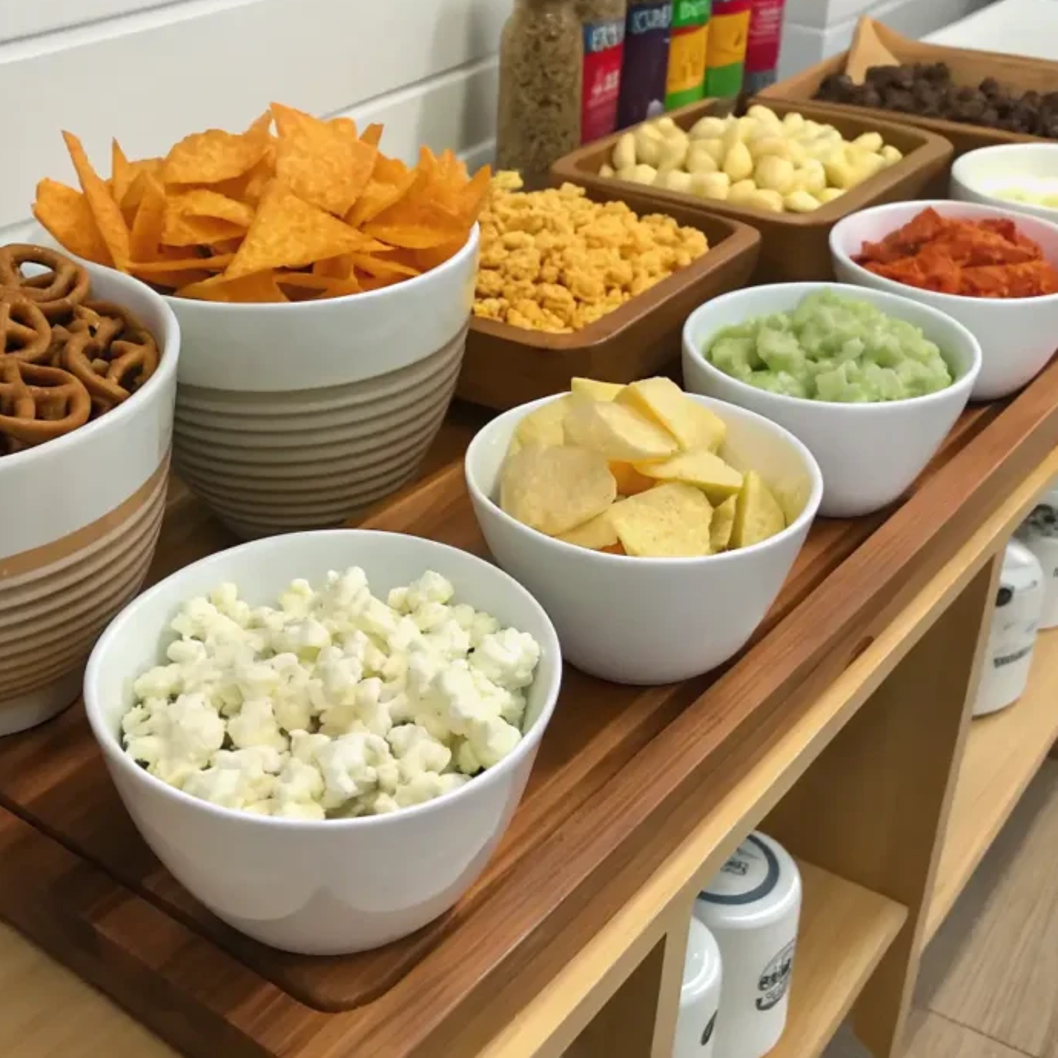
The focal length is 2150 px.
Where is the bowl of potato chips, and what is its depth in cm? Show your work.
Location: (292, 303)
Endpoints: (194, 134), (395, 489)
Span in pixels = sqrt((395 - 194)**2 + (489 - 134)**2) = 408 px
True span ~ 17.8 cm
Distance from the camera = focal length * true span / span in pixels = 2150 * 17.8 / 408 = 93.8 cm
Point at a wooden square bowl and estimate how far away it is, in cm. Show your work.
Location: (788, 229)
Endpoints: (556, 178), (946, 181)
Span in pixels = sqrt((946 - 556)**2 + (181 - 178)**2) = 390 px
True span ~ 22.7 cm
Distance from the camera = focal length * true span / span in pixels = 2150 * 22.7 / 390 = 125.1 cm
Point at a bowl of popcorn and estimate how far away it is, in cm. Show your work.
Location: (324, 728)
Endpoints: (108, 765), (556, 685)
Span in pixels = sqrt((556 - 108)**2 + (765 - 685)**2) = 455 px
True span ~ 16.5 cm
Distance from the camera = focal length * true span / span in pixels = 2150 * 16.5 / 455 = 78.0 cm
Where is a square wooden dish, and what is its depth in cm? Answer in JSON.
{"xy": [989, 66], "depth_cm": 164.1}
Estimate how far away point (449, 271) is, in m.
0.940
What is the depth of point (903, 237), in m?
1.196
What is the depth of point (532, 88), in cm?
132.7
